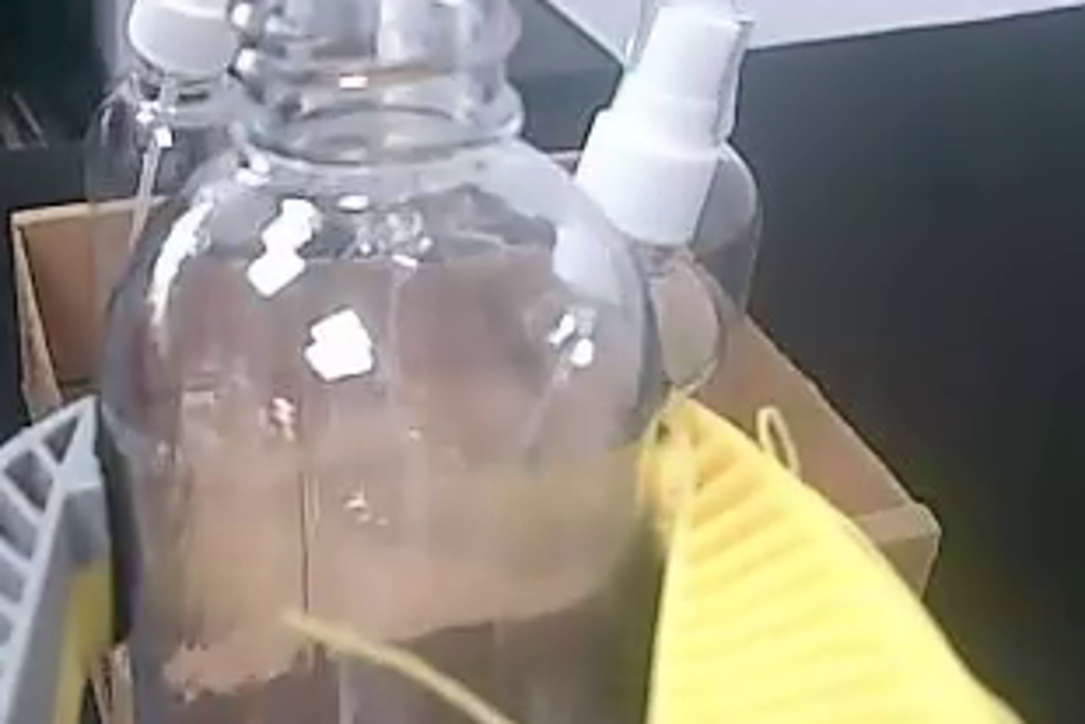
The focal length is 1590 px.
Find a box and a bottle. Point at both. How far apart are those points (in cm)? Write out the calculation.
Box: pixel (57, 313), depth ≈ 37.4 cm
Bottle: pixel (376, 417), depth ≈ 10.7 cm
Offset in the image plane ≈ 7.2 cm
Depth offset = 37.4 - 10.7 = 26.7 cm
Distance = √(offset in the image plane² + depth offset²) = √(7.2² + 26.7²) = 27.7 cm
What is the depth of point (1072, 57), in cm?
63.6
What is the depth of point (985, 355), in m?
0.454
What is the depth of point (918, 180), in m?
0.540
